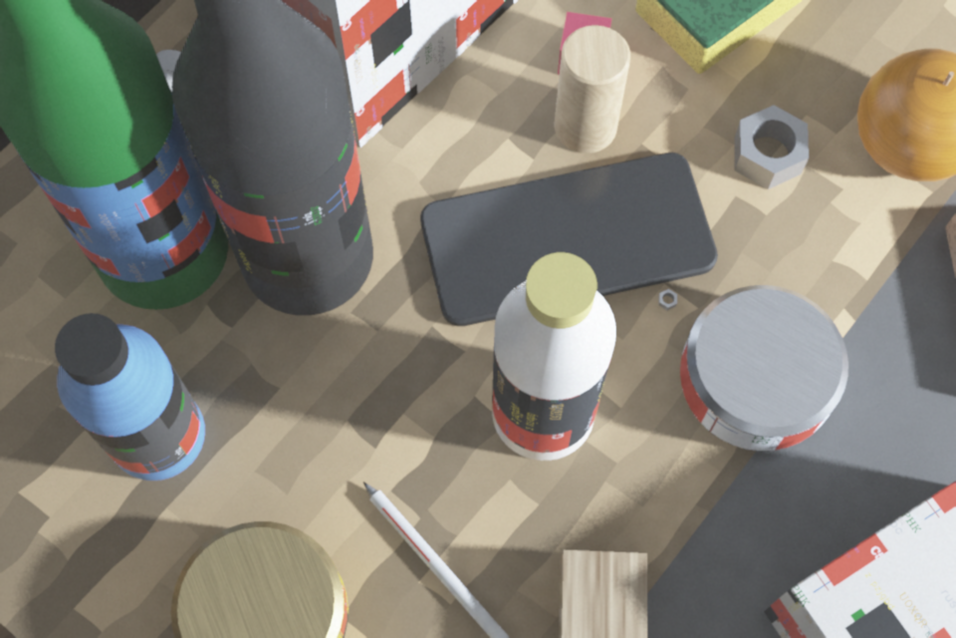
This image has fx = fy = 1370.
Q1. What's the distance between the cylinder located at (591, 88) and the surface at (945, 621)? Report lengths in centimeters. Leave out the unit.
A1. 32

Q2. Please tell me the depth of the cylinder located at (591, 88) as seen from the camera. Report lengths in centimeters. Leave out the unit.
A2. 73

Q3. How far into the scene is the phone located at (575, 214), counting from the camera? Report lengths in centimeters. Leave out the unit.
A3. 78

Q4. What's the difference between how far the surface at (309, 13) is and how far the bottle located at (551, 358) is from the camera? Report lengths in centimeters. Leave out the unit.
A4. 10

